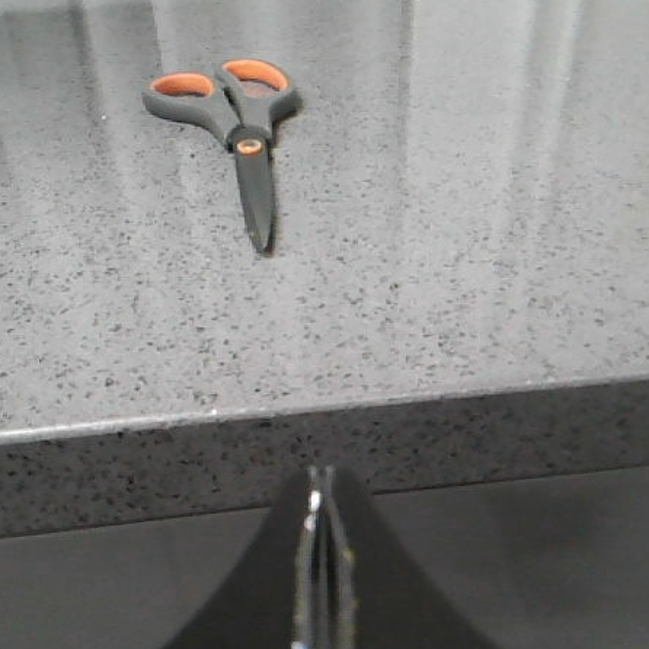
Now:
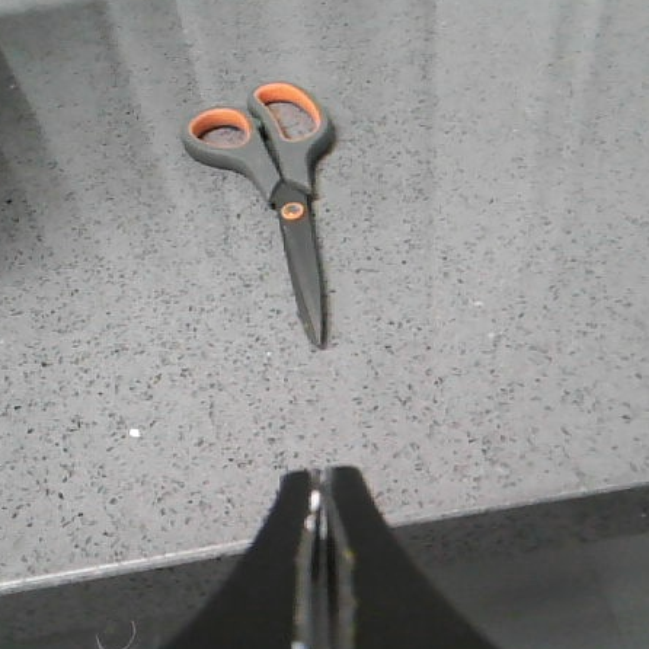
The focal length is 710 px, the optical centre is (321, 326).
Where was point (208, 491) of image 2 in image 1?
[118, 369]
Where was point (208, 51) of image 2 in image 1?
[182, 46]
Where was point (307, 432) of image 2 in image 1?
[242, 324]
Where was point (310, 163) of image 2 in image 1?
[273, 120]
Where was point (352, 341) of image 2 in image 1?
[302, 252]
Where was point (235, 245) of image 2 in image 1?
[185, 176]
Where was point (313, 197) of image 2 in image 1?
[273, 144]
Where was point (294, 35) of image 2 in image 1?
[269, 39]
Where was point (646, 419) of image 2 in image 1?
[621, 323]
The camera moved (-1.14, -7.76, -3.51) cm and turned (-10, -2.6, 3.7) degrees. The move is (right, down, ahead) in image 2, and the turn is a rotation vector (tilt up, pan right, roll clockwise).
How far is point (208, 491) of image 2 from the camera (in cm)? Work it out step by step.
In image 1: (118, 369)
Lens distortion: small
Without the rotation = (118, 369) rotated by (10, 2.6, -3.7) degrees = (151, 257)
Parallax in y = 257 − 491 = -234 px
Pixels from centre = 257 − 326 = -69 px
Depth = (focal length × move down − pixels from centre × move ahead) ÷ parallax = (710 × (-7.76) − (-69) × (-3.51)) ÷ (-234) = (-5509.6 − 242.19) ÷ (-234) = -5751.79 ÷ (-234) = 24.6 cm
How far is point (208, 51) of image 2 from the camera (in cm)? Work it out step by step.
In image 1: (182, 46)
Lens distortion: small
Without the rotation = (182, 46) rotated by (10, 2.6, -3.7) degrees = (181, -96)
Parallax in y = -96 − 51 = -147 px
Pixels from centre = -96 − 326 = -422 px
Depth = (focal length × move down − pixels from centre × move ahead) ÷ parallax = (710 × (-7.76) − (-422) × (-3.51)) ÷ (-147) = (-5509.6 − 1481.22) ÷ (-147) = -6990.82 ÷ (-147) = 47.6 cm
